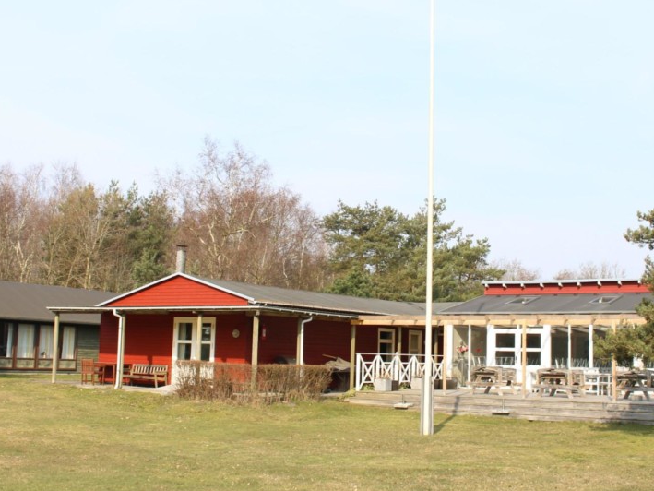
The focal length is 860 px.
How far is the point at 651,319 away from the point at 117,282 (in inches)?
1573

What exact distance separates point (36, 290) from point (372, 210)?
22.8 metres

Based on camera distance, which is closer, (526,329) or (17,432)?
(17,432)

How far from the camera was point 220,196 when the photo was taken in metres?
47.0

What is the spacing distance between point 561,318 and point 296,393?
7.12 meters

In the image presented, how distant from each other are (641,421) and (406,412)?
5.77 meters

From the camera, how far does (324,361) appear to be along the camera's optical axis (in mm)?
28390

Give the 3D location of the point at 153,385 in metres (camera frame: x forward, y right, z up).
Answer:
(28.14, -5.59, -4.50)

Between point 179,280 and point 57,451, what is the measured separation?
13.5 metres

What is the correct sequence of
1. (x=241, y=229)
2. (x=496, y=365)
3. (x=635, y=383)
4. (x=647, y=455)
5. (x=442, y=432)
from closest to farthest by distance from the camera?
(x=647, y=455)
(x=442, y=432)
(x=635, y=383)
(x=496, y=365)
(x=241, y=229)

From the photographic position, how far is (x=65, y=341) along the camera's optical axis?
35.8m

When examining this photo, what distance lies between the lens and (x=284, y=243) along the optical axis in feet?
169

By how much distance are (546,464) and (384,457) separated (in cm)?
249

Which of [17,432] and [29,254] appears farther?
[29,254]

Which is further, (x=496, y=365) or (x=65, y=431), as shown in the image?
(x=496, y=365)

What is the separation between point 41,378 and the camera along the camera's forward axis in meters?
29.7

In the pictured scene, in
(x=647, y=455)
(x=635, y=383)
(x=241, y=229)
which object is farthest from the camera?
(x=241, y=229)

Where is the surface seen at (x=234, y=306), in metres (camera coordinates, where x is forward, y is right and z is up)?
(24.37, -2.59, -1.72)

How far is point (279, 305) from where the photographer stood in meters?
24.3

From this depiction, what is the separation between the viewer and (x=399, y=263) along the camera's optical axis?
2067 inches

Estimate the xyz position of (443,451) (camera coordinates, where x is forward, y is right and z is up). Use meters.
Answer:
(14.50, 1.94, -3.44)

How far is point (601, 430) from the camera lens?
716 inches

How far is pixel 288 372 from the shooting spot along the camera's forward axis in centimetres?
2259
